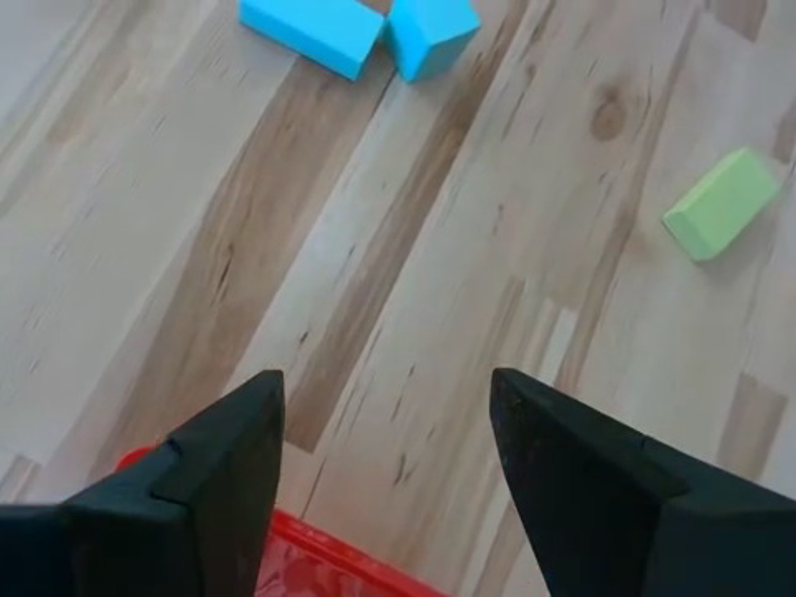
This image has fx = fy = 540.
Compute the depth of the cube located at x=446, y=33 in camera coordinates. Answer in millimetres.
234 millimetres
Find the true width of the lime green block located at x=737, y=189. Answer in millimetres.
31 millimetres
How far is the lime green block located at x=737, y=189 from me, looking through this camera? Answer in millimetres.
275 millimetres
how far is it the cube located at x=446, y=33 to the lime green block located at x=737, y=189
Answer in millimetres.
174 millimetres
